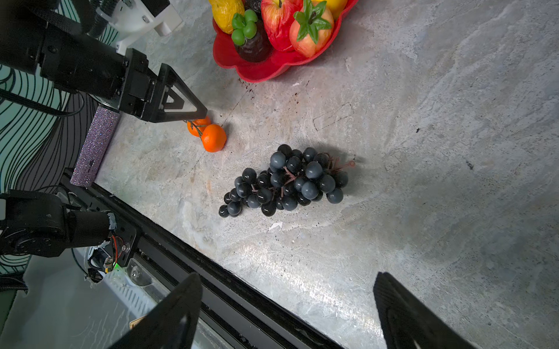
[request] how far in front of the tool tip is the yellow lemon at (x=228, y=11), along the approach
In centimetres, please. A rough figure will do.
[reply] Approximately 32 centimetres.
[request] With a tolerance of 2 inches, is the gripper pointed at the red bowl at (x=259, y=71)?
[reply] Nope.
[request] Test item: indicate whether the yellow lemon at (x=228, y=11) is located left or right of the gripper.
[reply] Left.
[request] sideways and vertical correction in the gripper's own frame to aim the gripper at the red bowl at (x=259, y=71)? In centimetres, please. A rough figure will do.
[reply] Left by 4 centimetres, up by 8 centimetres.
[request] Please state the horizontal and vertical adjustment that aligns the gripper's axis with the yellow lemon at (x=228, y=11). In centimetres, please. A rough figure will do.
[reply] Left by 9 centimetres, up by 16 centimetres.
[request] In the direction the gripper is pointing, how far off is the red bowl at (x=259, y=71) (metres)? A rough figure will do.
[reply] Approximately 0.28 metres.
